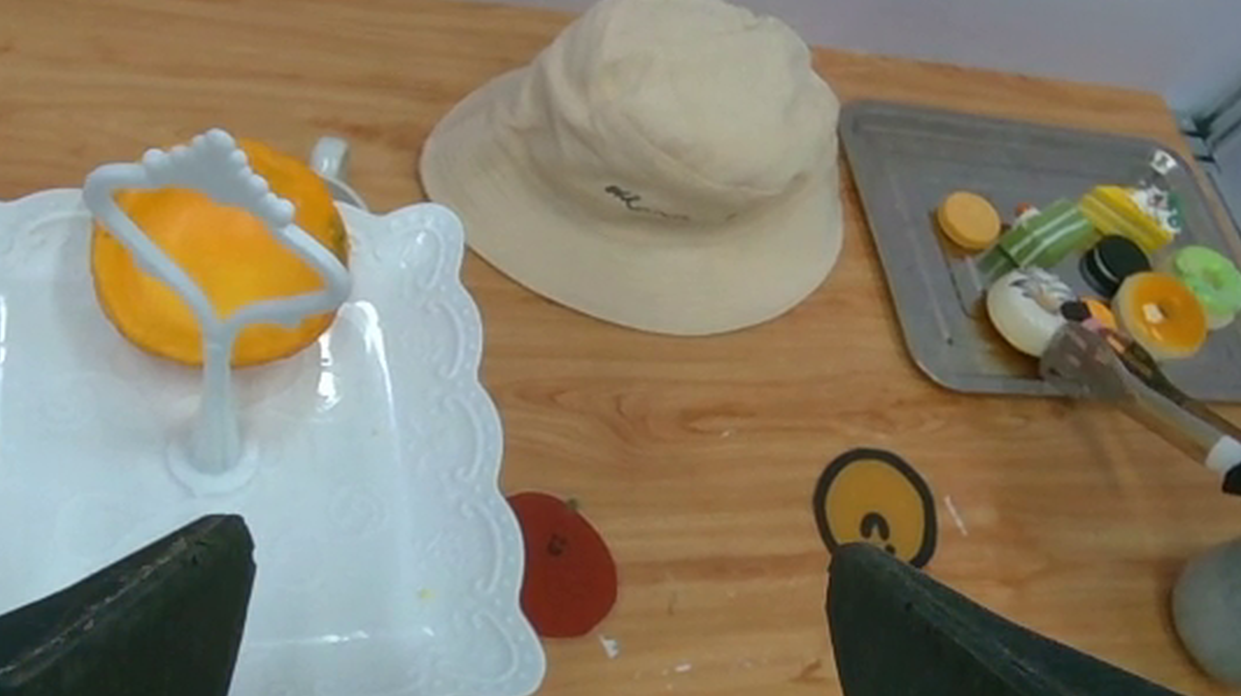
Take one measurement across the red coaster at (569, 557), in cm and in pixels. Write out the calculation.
Physical span ≈ 7.6 cm
Opposite edges: (557, 500), (575, 636)
Span in pixels = √((575 − 557)² + (636 − 500)²) = 137 px
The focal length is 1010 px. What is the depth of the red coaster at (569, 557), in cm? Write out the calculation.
Depth = focal length × physical span / span in pixels = 1010 × 7.6 / 137 = 56.0 cm
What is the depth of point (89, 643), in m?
0.097
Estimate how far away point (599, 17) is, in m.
0.579
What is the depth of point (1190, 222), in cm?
82.8
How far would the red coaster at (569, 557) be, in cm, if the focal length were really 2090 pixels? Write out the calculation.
Depth = focal length × physical span / span in pixels = 2090 × 7.6 / 137 = 115.9 cm
